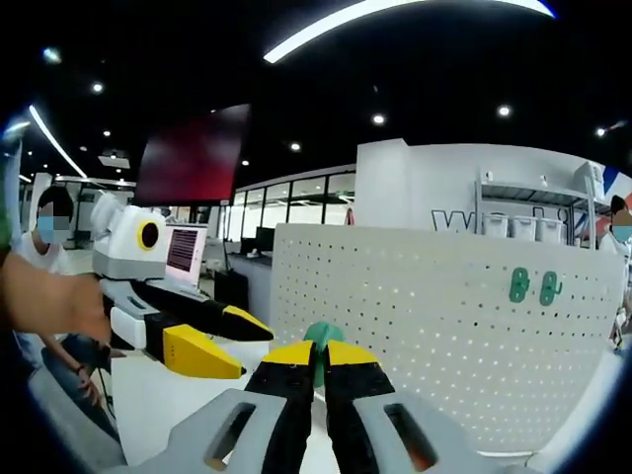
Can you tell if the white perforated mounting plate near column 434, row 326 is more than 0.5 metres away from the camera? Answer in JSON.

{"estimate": false}

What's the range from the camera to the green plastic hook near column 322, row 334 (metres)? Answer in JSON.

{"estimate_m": 0.120}

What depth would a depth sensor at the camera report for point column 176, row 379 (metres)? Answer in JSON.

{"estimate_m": 0.315}

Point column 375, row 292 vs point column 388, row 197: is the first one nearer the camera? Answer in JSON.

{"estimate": true}

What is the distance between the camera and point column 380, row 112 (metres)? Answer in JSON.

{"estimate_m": 2.554}

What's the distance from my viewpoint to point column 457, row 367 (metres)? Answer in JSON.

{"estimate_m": 0.210}

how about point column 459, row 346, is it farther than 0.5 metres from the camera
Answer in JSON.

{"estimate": false}

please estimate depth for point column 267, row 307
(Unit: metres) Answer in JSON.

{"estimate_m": 2.193}

